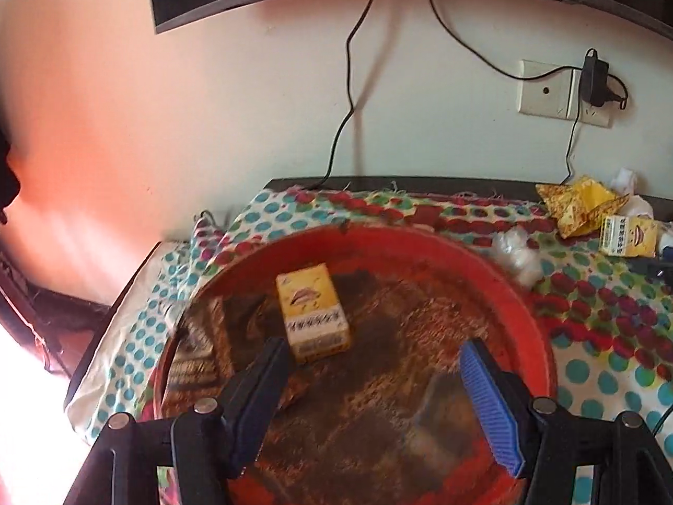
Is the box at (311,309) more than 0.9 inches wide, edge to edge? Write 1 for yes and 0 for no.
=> 1
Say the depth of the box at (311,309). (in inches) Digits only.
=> 10.7
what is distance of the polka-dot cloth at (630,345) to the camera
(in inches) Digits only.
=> 9.5
